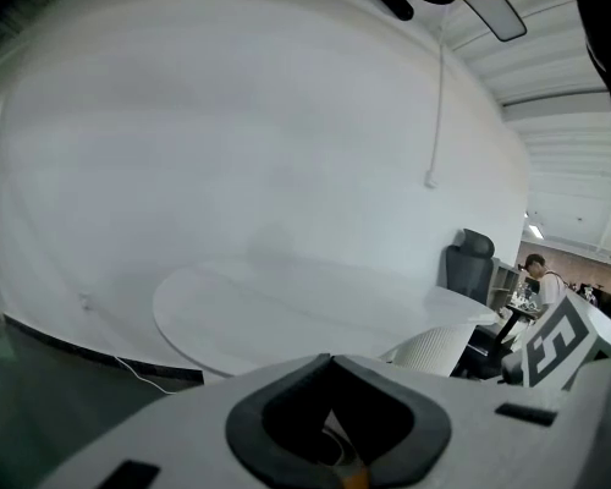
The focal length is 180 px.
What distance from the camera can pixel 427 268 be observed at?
104.6cm

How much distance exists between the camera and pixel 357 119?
81.6 cm

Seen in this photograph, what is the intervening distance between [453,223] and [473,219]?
0.270 metres

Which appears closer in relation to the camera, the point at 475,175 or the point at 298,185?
the point at 298,185

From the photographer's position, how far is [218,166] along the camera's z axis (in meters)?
0.721

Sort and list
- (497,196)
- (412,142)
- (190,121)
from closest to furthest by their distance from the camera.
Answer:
1. (190,121)
2. (412,142)
3. (497,196)

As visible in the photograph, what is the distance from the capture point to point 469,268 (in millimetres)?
1019

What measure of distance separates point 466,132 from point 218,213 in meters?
1.726

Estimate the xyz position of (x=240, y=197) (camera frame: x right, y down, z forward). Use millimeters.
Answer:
(-273, -197, 758)

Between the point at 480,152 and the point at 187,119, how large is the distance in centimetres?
194.6

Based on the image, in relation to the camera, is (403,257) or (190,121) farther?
(403,257)

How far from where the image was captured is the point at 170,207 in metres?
0.698

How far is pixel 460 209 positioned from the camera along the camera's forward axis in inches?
41.14

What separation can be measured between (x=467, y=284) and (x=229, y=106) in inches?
69.79

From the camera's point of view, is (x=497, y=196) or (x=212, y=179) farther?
(x=497, y=196)

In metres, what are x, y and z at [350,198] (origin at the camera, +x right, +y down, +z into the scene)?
(0.211, -0.225, 0.865)

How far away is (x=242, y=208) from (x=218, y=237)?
0.524ft

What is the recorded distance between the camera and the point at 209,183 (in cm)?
72.3

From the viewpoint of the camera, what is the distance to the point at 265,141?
2.450 feet

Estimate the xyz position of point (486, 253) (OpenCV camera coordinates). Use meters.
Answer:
(1.365, 0.032, 1.003)

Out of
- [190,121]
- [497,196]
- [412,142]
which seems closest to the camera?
[190,121]

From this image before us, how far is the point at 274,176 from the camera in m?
0.777

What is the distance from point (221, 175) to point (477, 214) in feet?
5.664
